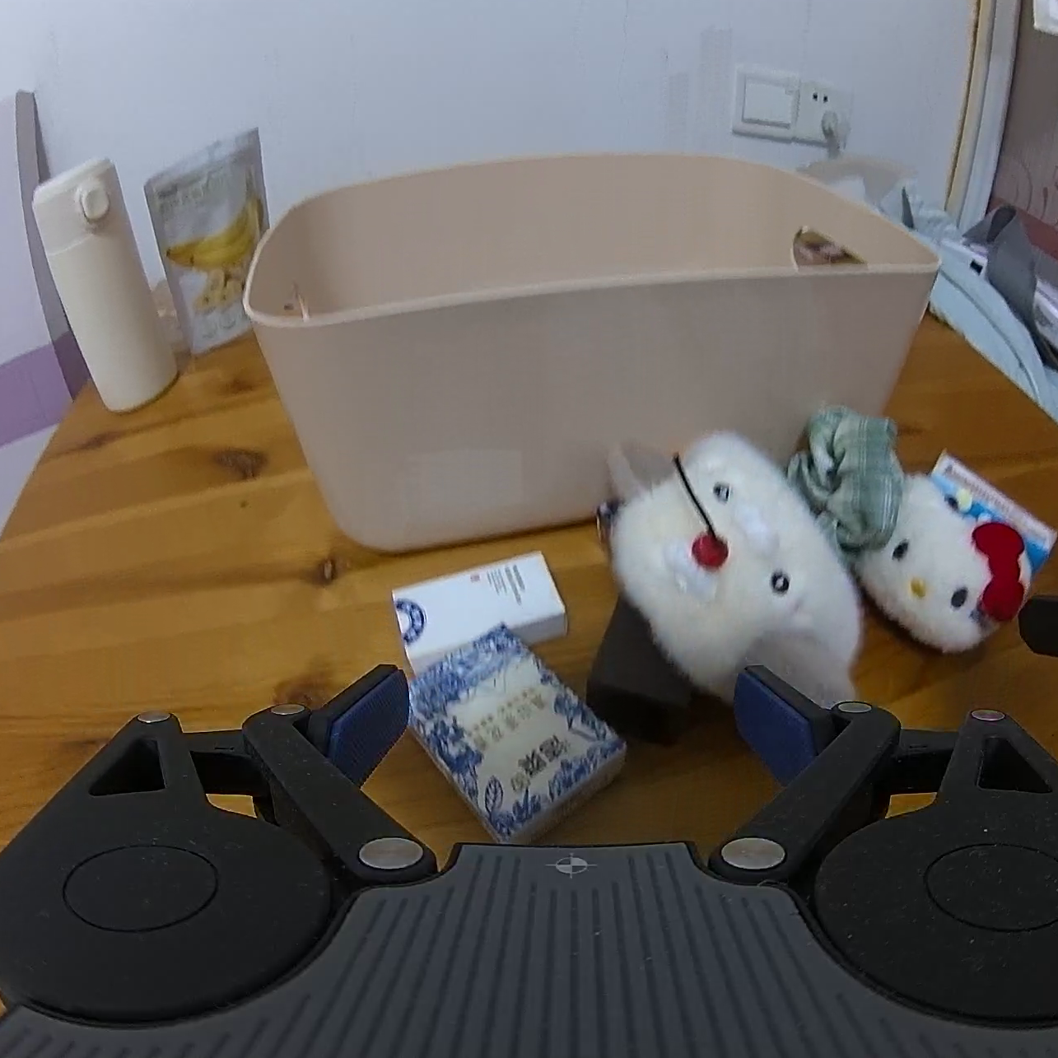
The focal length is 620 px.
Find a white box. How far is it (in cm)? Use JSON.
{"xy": [445, 614], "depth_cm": 21.9}
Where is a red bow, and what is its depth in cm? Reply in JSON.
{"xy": [998, 543], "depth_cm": 19.0}
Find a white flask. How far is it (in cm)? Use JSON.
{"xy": [124, 313], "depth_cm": 31.0}
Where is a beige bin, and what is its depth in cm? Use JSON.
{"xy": [463, 332], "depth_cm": 17.6}
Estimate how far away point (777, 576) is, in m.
0.172
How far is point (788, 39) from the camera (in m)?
0.524
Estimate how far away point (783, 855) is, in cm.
6.0
